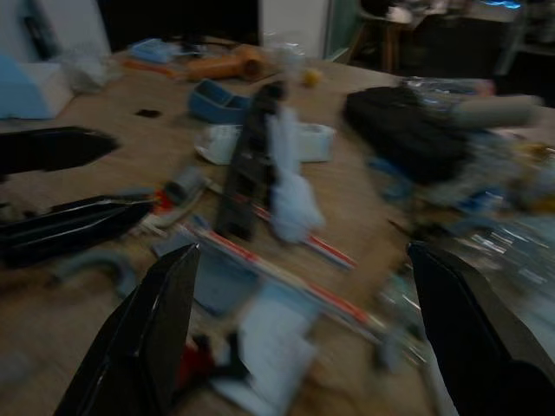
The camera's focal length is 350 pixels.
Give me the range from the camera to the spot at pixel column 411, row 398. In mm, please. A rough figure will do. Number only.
191
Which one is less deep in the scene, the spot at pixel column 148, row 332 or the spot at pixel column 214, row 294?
spot at pixel column 148, row 332
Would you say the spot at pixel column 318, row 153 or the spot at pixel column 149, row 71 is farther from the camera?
spot at pixel column 149, row 71
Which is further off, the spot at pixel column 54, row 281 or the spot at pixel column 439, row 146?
spot at pixel column 439, row 146
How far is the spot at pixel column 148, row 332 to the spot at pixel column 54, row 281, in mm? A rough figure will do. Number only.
227
